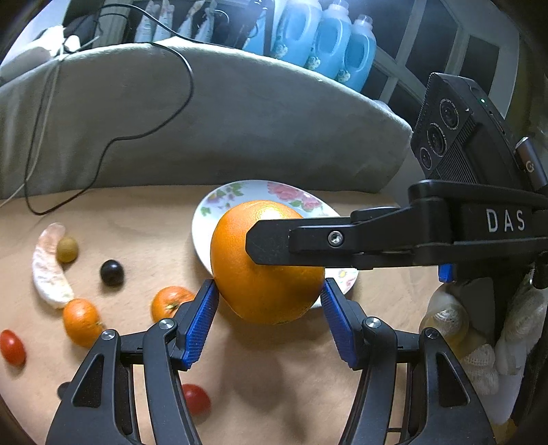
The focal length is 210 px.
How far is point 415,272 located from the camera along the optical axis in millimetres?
274

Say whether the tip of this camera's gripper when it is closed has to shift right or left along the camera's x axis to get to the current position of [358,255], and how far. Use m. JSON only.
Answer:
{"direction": "right", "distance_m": 0.032}

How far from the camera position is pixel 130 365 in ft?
0.195

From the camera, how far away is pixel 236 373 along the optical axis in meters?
0.125

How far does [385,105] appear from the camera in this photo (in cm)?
34.7

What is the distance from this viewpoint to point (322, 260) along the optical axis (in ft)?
0.252

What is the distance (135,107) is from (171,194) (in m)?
0.119

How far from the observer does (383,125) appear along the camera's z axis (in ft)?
0.908

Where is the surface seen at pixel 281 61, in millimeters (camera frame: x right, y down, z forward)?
(13, -186, 183)

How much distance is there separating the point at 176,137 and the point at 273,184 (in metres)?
0.130

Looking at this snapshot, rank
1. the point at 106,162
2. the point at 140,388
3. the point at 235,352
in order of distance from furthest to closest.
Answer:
the point at 106,162, the point at 235,352, the point at 140,388

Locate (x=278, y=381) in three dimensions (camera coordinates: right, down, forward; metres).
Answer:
(0.006, 0.114, 0.127)

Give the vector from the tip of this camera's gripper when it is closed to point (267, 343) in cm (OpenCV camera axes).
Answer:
(-0.2, 5.6, 1.9)

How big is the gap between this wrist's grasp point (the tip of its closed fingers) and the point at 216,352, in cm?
6.9

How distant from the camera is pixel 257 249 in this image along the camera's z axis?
0.089 m

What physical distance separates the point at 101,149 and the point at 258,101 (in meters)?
0.188

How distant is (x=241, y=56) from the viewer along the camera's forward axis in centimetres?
16.3

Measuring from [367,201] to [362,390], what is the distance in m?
0.399

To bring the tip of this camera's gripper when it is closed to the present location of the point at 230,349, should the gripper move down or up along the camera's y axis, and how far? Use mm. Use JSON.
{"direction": "down", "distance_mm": 57}

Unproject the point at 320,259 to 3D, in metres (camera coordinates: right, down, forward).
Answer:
(0.019, 0.012, 0.077)

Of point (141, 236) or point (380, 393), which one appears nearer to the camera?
point (380, 393)

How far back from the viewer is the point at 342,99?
23.2cm

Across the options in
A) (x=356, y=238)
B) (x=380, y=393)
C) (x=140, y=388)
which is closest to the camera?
(x=380, y=393)

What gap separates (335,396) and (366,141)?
0.336m

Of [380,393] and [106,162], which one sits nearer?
[380,393]

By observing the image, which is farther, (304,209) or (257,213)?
(304,209)

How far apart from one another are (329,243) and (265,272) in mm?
36
